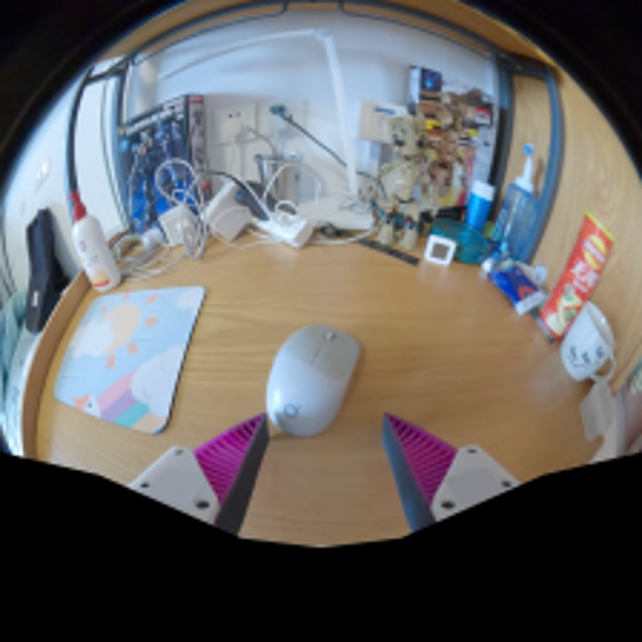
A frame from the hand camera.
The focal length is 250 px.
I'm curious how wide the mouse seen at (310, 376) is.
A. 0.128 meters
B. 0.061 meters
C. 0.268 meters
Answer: B
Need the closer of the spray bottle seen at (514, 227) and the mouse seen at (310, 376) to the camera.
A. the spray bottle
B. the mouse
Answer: B
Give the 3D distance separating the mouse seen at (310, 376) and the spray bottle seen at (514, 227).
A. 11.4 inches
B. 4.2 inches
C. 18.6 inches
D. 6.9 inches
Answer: C
